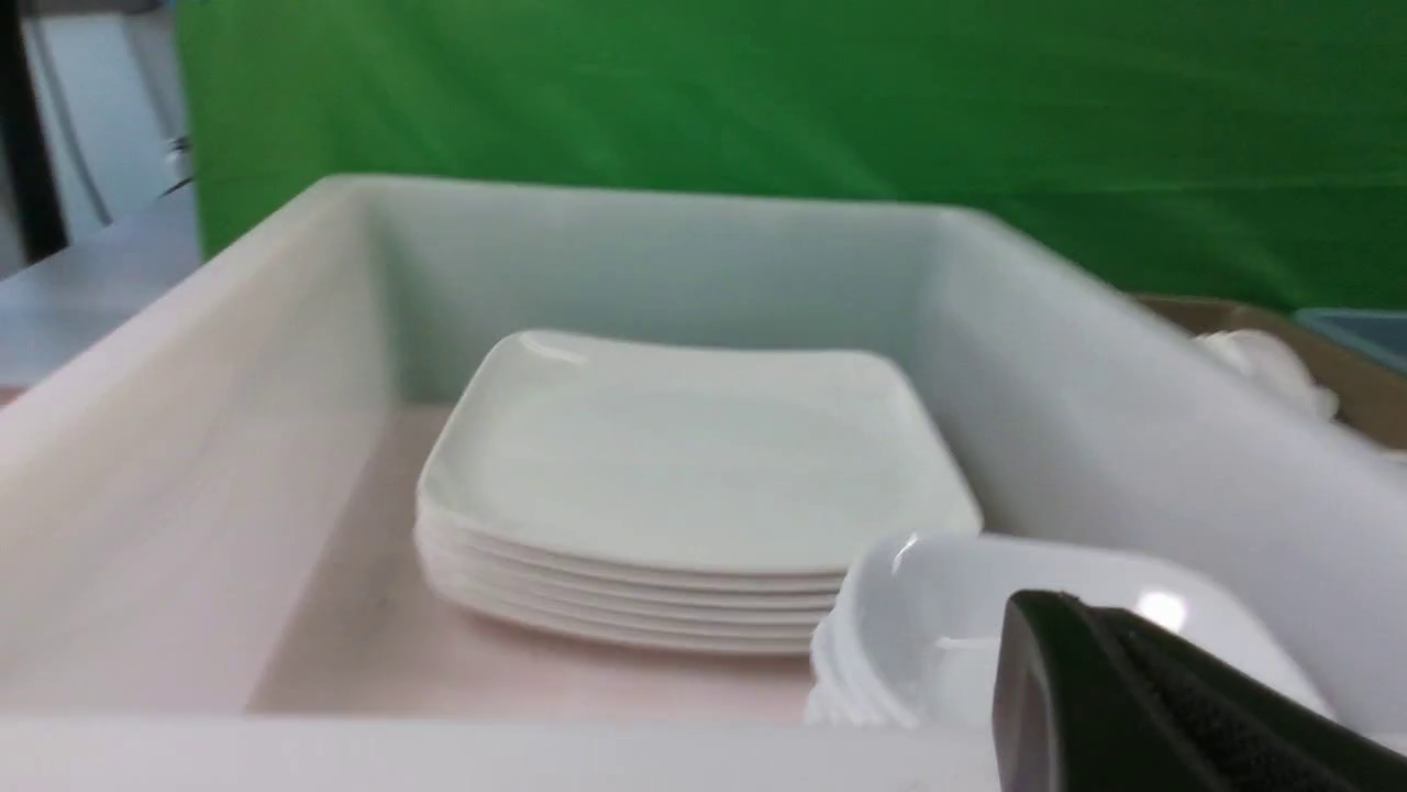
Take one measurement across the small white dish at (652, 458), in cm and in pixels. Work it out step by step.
Physical size ≈ 23.6 cm
Edge pixels: (437, 440), (961, 475)
Size in pixels = √((961 - 437)² + (475 - 440)²) = 525 px
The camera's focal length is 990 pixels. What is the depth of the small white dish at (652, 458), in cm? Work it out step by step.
Depth = focal length × physical size / size in pixels = 990 × 23.6 / 525 = 44.5 cm
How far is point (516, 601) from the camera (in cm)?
38.0
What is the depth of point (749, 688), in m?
0.379
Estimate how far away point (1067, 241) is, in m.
0.664
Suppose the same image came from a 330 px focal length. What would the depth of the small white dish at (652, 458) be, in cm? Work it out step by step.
Depth = focal length × physical size / size in pixels = 330 × 23.6 / 525 = 14.8 cm
